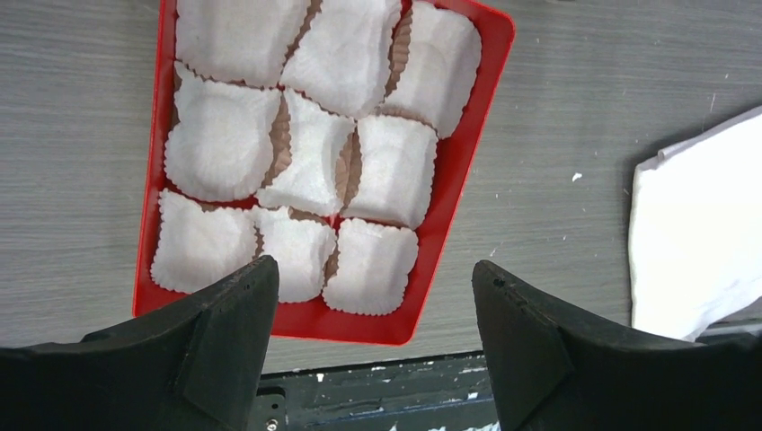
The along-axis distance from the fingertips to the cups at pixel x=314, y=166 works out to 132 mm.
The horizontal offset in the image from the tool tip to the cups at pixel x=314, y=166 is 46 mm left.
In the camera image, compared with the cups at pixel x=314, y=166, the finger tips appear lower.
